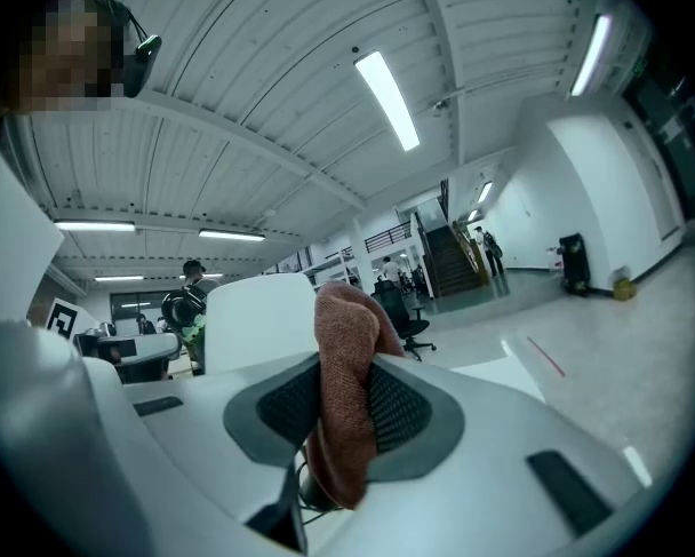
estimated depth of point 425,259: 4.4 m
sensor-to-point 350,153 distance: 2.0 m
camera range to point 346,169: 2.4 m
